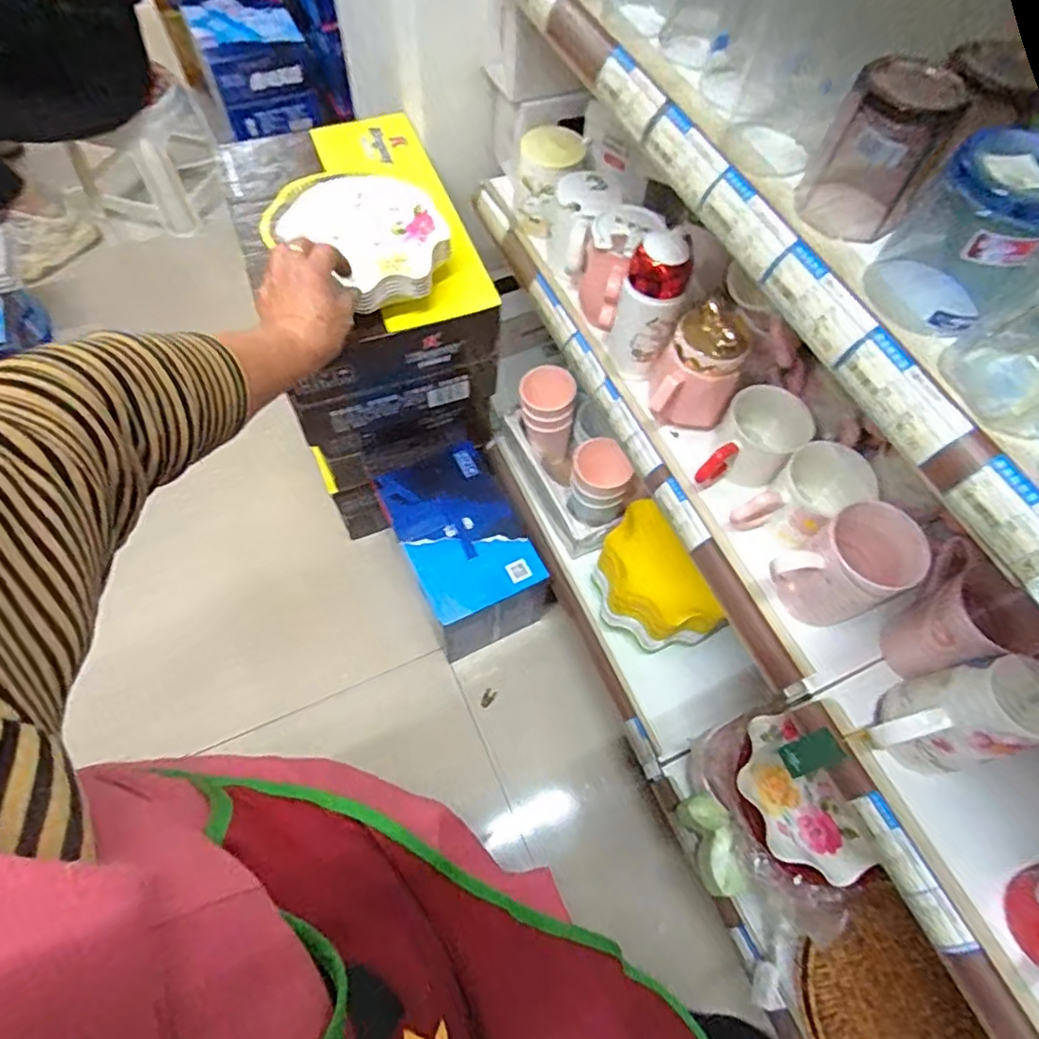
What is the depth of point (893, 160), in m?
0.355
